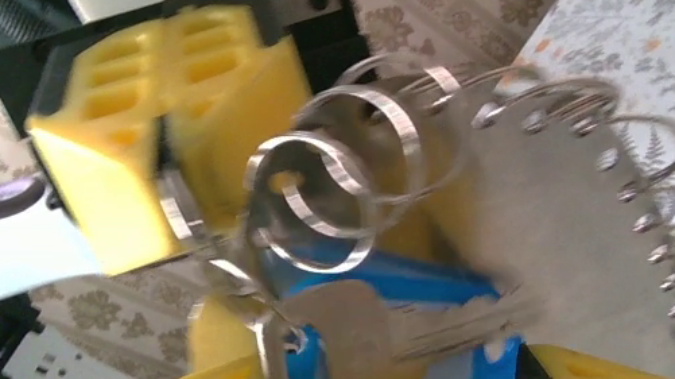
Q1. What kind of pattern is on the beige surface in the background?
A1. A floral pattern

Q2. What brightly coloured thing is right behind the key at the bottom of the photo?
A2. A blue object

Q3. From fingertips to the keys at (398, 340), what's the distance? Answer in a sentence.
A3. Measured at the fingertips, my distance to the keys at (398, 340) is 0.3 in.

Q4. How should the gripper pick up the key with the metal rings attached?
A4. Grip the flat part of the key firmly and lift slowly so the loose rings don't snag on anything.

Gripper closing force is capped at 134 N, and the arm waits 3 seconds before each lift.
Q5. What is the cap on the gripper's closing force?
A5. The gripper's closing force is capped at 134 N.

